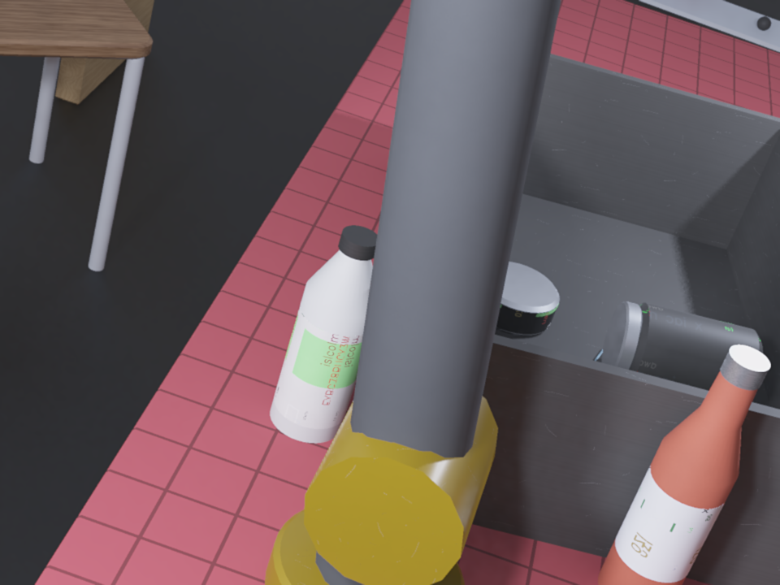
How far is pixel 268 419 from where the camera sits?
3.893 feet

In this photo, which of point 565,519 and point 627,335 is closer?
point 565,519

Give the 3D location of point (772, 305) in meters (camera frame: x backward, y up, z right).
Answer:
(-1.476, -0.014, 0.391)

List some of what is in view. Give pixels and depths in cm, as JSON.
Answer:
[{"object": "can", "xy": [526, 301], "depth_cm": 138.0}]

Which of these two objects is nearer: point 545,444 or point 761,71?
point 545,444

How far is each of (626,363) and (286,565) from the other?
1.439ft

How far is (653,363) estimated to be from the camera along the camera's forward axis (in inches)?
51.35

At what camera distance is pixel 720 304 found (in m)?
1.556

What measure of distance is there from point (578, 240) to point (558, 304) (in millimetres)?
148

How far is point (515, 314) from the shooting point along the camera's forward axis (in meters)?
1.374

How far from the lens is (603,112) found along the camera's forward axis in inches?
62.63

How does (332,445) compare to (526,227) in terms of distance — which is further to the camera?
(526,227)

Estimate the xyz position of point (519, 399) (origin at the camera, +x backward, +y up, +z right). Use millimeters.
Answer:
(-1079, -80, 97)

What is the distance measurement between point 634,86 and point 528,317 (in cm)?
34.3

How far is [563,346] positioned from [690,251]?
0.315 metres

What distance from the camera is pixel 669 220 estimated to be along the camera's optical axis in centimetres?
165.6

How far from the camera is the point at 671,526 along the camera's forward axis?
3.473 ft

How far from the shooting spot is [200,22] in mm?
3676
